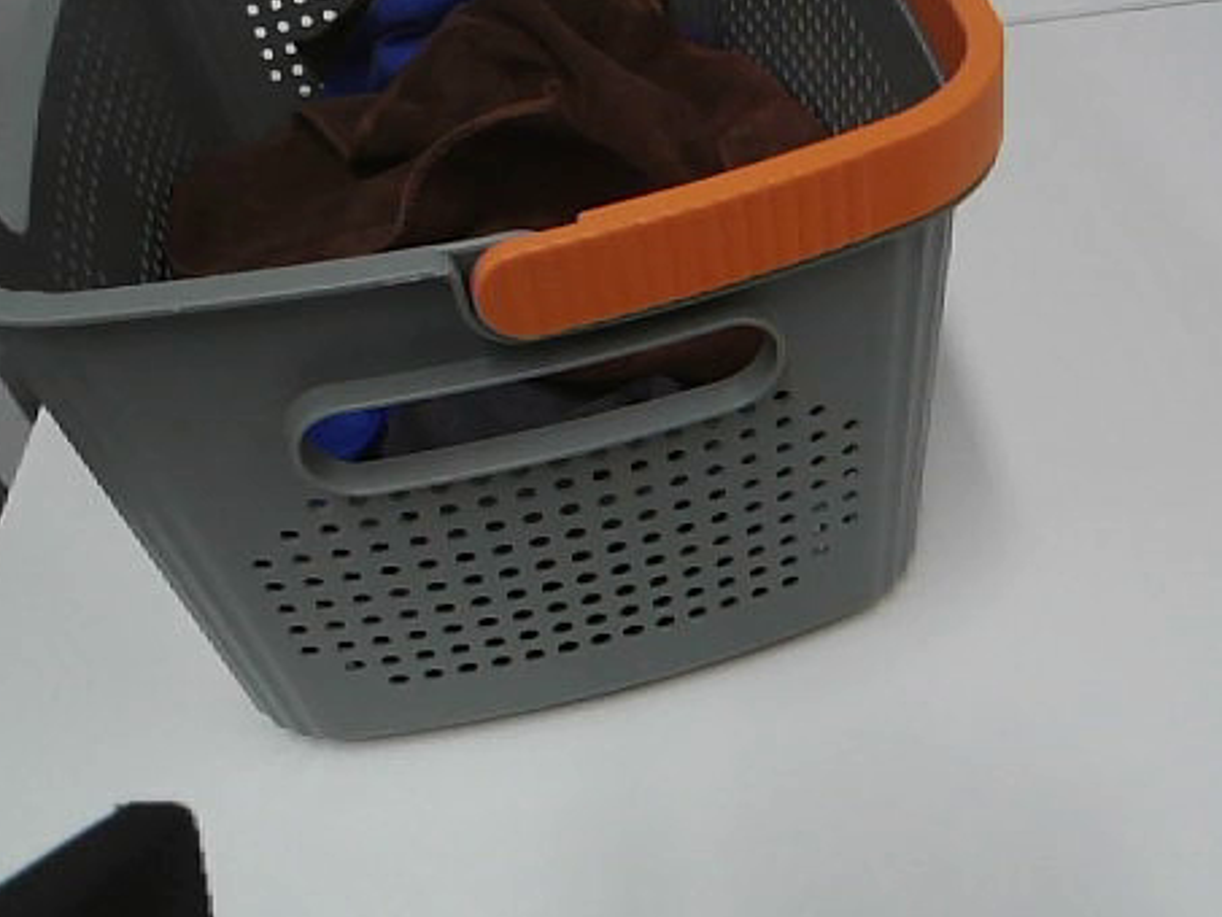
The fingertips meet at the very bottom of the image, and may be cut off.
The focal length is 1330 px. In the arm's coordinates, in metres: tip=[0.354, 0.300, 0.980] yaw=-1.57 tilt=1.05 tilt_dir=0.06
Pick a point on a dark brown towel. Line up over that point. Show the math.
Dark brown towel: pixel (505, 114)
Where the gripper would land: below the image
Error right in the image ~ -0.086 m
Error up in the image ~ 0.345 m
Image right, in the arm's axes = (cos(yaw), sin(yaw)) = (cos(-1.57), sin(-1.57)) = (0.001, -1.000)
Image up, in the arm's axes = (-sin(yaw), cos(yaw)) = (1.000, 0.001)
Move = error right * image right + error up * image up = -0.086 * (0.001, -1.000) + 0.345 * (1.000, 0.001) = (0.345, 0.086) m
New position = tip + move = (0.354, 0.300) + (0.345, 0.086) = (0.699, 0.386) m
Length of the move = sqrt(0.345**2 + 0.086**2) = 0.356 m
Lined up before the move (within 0.02 m)? 0.356 >= 0.02, so no
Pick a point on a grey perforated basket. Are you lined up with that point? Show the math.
Grey perforated basket: pixel (575, 554)
Where the gripper would land: below the image
Error right in the image ~ -0.056 m
Error up in the image ~ 0.184 m
Image right, in the arm's axes = (cos(yaw), sin(yaw)) = (cos(-1.57), sin(-1.57)) = (0.001, -1.000)
Image up, in the arm's axes = (-sin(yaw), cos(yaw)) = (1.000, 0.001)
Move = error right * image right + error up * image up = -0.056 * (0.001, -1.000) + 0.184 * (1.000, 0.001) = (0.184, 0.056) m
New position = tip + move = (0.354, 0.300) + (0.184, 0.056) = (0.538, 0.356) m
Length of the move = sqrt(0.184**2 + 0.056**2) = 0.192 m
Lined up (within 0.02 m)? 0.192 >= 0.02, so no
